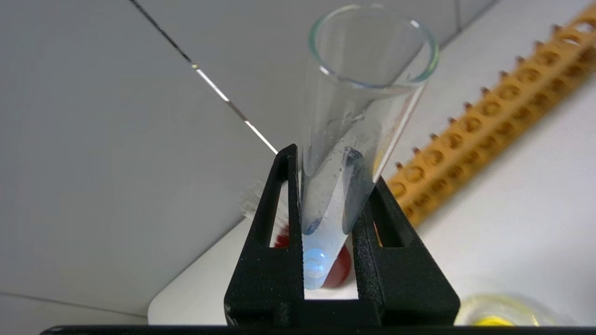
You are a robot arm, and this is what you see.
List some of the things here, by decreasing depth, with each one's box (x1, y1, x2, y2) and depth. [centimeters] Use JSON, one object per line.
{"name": "red ball", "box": [323, 245, 352, 288], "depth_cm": 39.5}
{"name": "yellow test tube rack", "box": [387, 4, 596, 227], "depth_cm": 34.4}

